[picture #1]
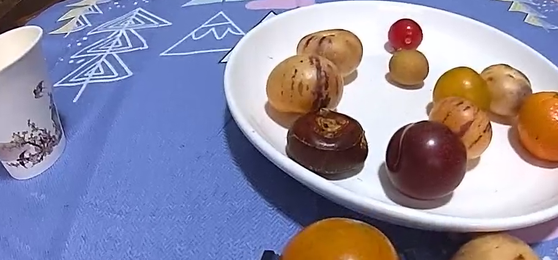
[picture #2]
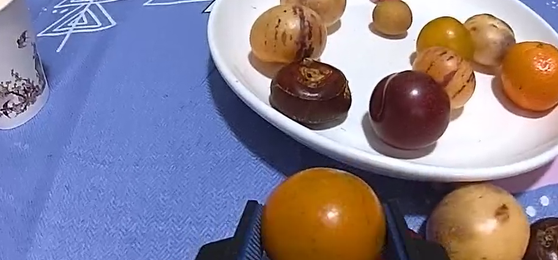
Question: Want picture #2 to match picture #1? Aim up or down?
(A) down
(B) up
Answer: (B) up

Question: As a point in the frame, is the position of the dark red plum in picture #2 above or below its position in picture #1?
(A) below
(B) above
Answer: (B) above

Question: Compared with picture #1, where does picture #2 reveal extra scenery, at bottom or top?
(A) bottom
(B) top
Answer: (A) bottom

